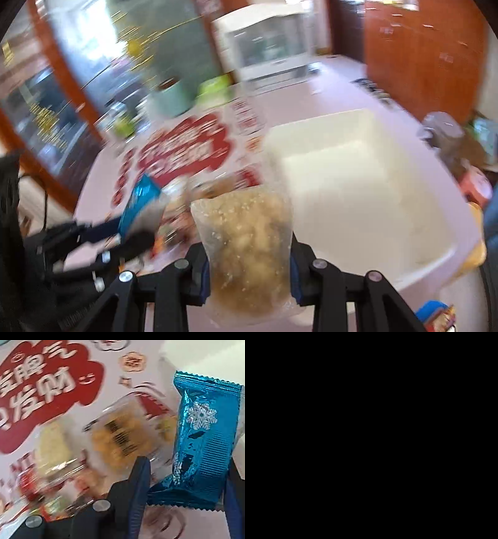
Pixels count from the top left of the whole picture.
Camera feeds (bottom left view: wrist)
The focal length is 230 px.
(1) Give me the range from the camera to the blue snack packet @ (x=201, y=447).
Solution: about 9.5 cm
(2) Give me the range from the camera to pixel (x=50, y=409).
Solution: about 39.8 cm
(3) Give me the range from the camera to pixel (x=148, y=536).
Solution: about 27.5 cm
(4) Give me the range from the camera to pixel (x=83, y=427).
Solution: about 36.9 cm
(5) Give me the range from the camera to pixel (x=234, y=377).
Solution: about 35.7 cm
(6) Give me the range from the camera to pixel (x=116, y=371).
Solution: about 41.4 cm
